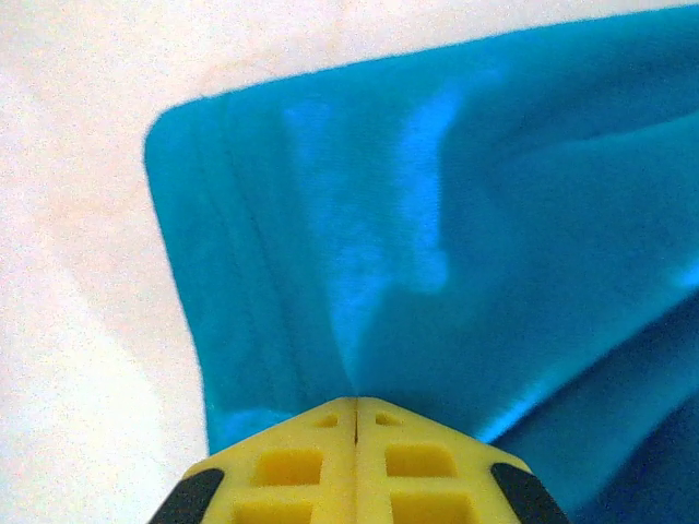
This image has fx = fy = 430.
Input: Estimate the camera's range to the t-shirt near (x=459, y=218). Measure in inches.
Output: 3.3in.
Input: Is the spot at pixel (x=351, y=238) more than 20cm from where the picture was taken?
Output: Nope.
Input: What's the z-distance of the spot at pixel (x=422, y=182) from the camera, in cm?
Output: 8.5cm.
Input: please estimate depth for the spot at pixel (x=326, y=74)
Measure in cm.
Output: 8.7cm.
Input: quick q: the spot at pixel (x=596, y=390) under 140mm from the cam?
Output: Yep.
